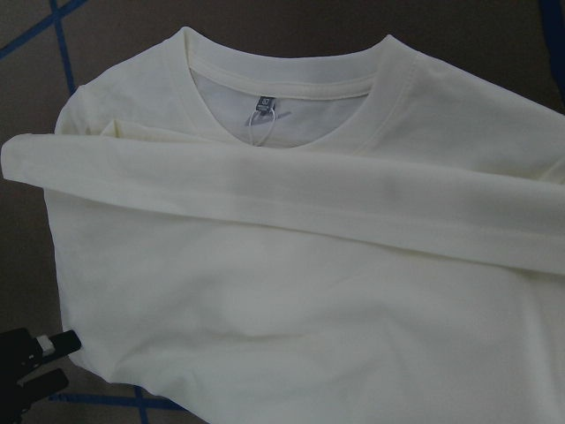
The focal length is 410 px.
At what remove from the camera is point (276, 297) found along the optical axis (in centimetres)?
31.8

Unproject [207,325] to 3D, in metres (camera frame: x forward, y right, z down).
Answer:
(0.347, -0.064, 0.098)

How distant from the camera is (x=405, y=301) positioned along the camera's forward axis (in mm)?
271

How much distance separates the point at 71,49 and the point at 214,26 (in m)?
0.168

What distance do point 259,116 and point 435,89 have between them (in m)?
0.127

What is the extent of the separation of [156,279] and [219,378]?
103mm

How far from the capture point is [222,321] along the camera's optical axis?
340 mm

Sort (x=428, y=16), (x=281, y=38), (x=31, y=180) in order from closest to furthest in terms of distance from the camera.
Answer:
(x=428, y=16) < (x=281, y=38) < (x=31, y=180)

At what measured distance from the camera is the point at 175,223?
1.158 feet

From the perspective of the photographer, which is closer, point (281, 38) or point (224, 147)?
point (281, 38)

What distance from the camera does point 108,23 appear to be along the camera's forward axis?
14.49 inches

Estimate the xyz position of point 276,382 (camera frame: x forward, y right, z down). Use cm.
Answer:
(31.6, -0.5, 13.3)

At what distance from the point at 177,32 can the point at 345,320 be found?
0.265 metres

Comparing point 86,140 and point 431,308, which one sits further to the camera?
point 86,140

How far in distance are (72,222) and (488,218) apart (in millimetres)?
378

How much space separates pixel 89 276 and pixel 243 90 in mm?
253

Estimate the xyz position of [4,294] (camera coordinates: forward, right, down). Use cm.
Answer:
(50.3, -34.5, 10.4)

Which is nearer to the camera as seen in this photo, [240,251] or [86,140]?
[240,251]

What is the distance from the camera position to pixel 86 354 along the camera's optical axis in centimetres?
42.8

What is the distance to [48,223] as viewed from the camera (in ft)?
1.468

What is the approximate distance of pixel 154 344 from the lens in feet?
1.240

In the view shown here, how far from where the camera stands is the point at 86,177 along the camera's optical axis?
38.8 cm

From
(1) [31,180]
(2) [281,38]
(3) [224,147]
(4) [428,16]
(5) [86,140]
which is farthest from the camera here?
(1) [31,180]
